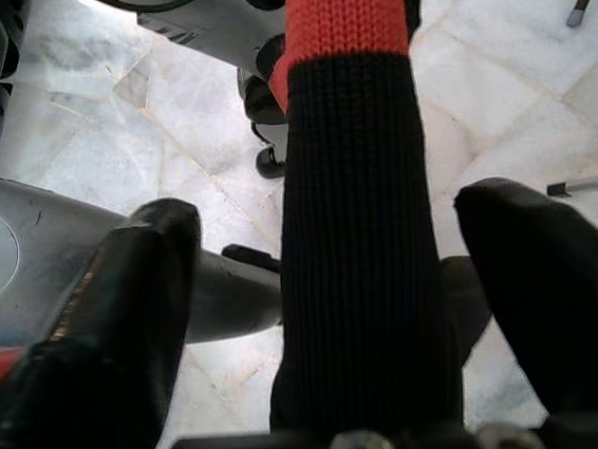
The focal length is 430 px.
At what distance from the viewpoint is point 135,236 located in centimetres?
7.3

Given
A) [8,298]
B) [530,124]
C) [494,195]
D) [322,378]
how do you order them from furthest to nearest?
1. [530,124]
2. [8,298]
3. [494,195]
4. [322,378]

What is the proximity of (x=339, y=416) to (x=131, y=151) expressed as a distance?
3.063 feet

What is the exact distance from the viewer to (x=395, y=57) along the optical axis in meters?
0.072

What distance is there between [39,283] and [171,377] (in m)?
0.201

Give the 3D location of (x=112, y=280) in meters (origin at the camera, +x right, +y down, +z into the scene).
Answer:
(-0.028, 0.008, 0.064)

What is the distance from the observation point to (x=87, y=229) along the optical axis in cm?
26.3

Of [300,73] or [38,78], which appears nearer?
[300,73]

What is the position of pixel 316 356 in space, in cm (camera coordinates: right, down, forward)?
(0.3, 2.0, 6.5)

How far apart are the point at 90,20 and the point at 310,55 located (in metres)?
1.136

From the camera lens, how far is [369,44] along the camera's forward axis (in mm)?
70

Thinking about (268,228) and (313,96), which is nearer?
(313,96)

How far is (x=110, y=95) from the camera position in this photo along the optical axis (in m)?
0.944

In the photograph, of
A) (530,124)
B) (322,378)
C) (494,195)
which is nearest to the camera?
(322,378)

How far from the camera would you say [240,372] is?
0.775 metres

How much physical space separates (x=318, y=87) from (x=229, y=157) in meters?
0.814

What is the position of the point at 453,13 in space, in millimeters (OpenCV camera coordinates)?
(329, -449, 902)

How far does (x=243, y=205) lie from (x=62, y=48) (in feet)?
1.938

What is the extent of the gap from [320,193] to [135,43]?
1.042 m

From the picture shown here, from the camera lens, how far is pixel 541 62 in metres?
0.841

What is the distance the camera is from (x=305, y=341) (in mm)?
66

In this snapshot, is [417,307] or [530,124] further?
[530,124]

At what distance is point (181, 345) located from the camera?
0.084 metres
